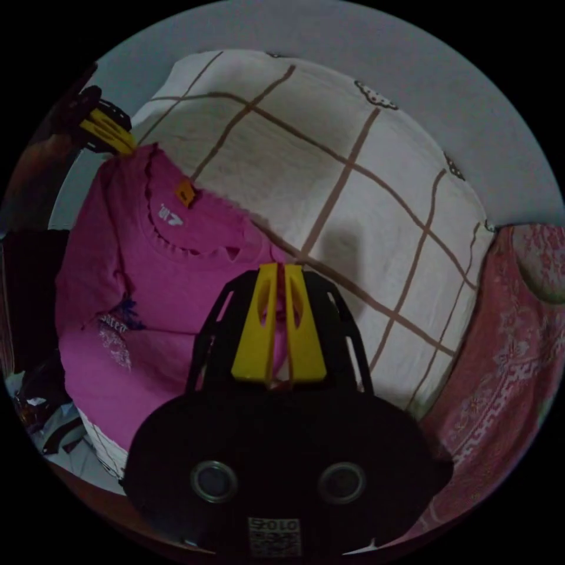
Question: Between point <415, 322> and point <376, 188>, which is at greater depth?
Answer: Point <415, 322>

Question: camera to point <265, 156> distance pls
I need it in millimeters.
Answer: 237 millimetres

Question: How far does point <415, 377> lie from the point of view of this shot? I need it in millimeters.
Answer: 330 millimetres

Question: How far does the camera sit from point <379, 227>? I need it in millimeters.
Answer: 276 millimetres

